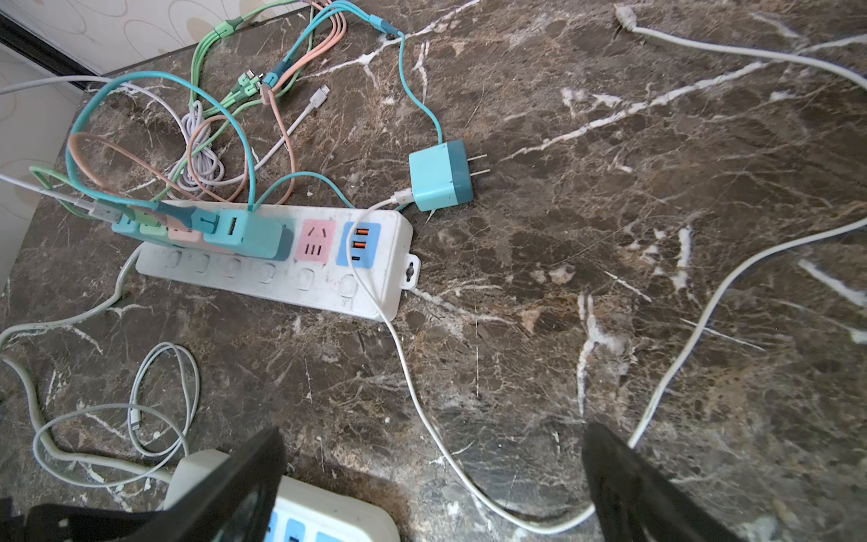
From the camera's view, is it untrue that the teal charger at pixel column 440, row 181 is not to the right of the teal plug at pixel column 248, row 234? yes
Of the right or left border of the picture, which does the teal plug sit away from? right
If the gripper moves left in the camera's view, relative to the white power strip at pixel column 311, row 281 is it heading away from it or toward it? toward it
